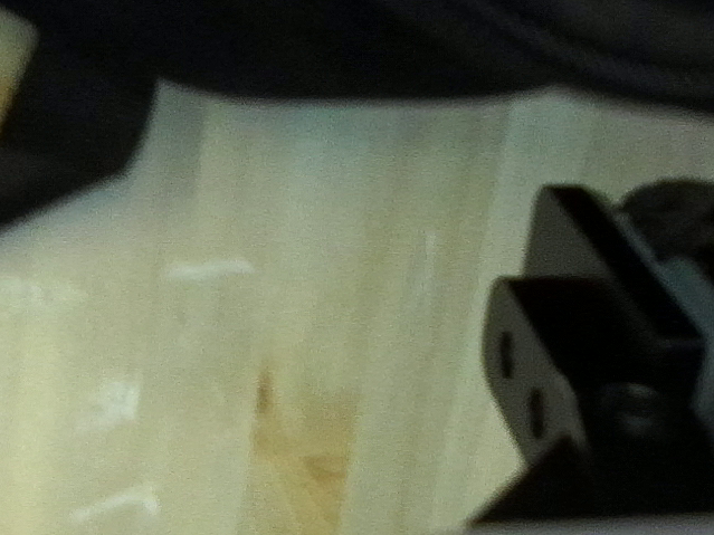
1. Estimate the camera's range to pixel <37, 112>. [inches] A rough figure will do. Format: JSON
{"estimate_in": 8}
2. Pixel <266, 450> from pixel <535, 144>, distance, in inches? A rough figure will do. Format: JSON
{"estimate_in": 4}
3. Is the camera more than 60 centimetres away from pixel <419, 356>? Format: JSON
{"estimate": false}
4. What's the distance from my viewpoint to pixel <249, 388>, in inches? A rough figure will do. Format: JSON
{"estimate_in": 10}
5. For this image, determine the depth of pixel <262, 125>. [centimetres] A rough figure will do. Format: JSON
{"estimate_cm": 23}
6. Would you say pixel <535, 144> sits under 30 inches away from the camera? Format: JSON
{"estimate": true}
